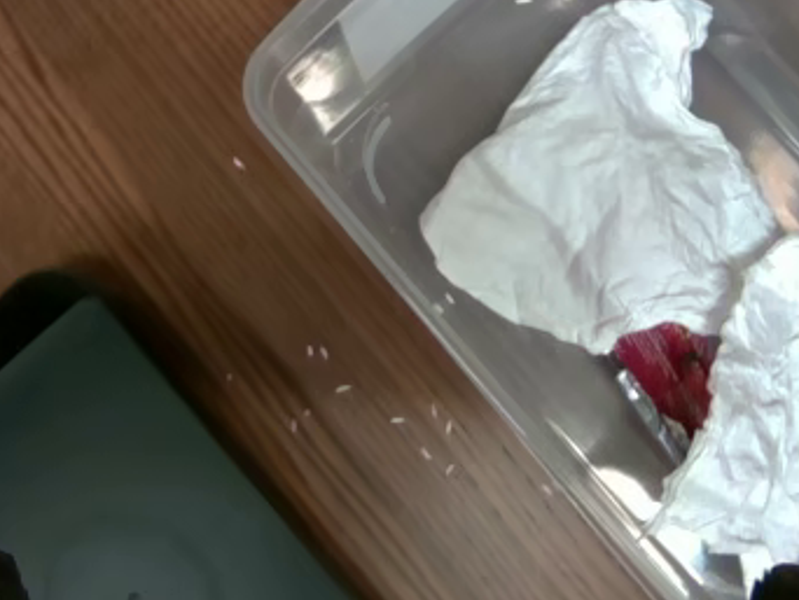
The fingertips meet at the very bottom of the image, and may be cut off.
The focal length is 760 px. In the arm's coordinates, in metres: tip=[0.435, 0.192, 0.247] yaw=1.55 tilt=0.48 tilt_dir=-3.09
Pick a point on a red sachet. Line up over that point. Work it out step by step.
Red sachet: pixel (667, 356)
Where the gripper would land: (409, 415)
Gap right in the picture ≈ 0.104 m
Gap up in the picture ≈ 0.029 m
Picture right, in the arm's axes = (cos(yaw), sin(yaw)) = (cos(1.55), sin(1.55)) = (0.021, 1.000)
Picture up, in the arm's axes = (-sin(yaw), cos(yaw)) = (-1.000, 0.021)
Move = gap right × picture right + gap up × picture up = 0.104 × (0.021, 1.000) + 0.029 × (-1.000, 0.021) = (-0.027, 0.105) m
Target = tip + move = (0.435, 0.192) + (-0.027, 0.105) = (0.408, 0.297) m
Distance to move = √((-0.027)² + 0.105²) = 0.108 m
Lined up already (within 0.02 m)? 0.108 ≥ 0.02, so no
